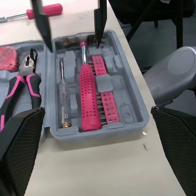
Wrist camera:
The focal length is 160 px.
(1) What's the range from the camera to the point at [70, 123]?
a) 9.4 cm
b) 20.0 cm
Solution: b
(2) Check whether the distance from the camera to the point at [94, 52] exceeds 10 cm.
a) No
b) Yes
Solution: b
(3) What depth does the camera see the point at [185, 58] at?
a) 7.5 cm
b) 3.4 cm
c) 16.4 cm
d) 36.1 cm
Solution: d
